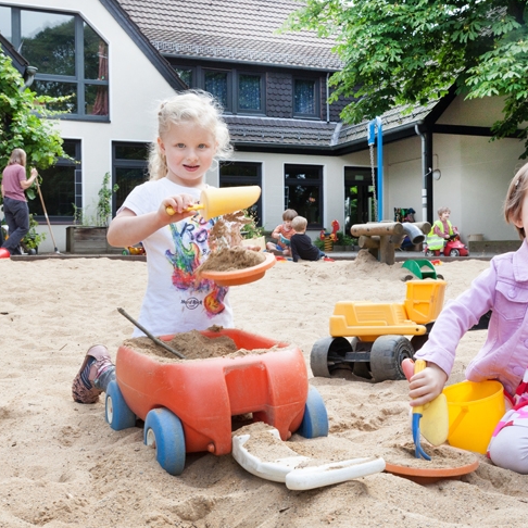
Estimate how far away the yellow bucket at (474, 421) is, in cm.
220.7
